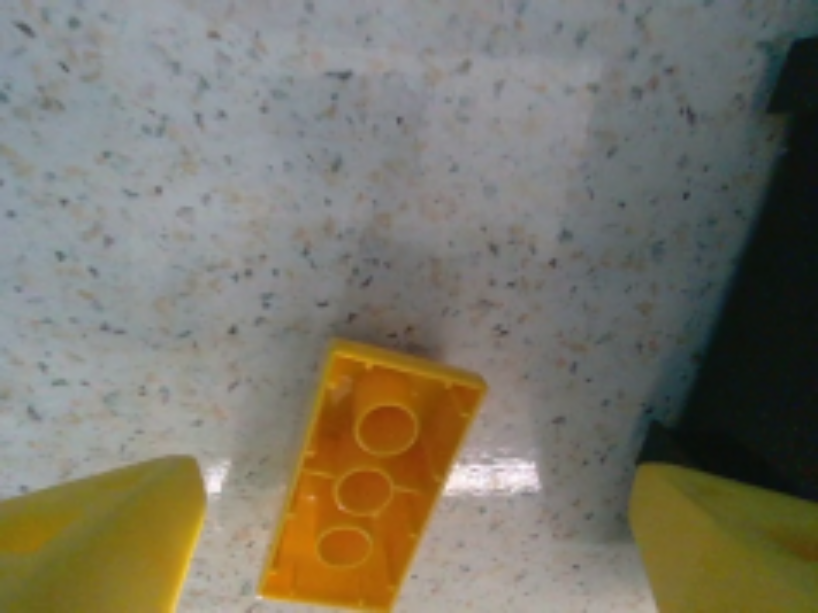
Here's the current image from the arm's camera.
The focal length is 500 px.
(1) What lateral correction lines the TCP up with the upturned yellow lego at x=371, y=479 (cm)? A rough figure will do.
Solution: 1 left
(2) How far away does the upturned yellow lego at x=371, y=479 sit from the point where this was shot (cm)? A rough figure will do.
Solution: 11
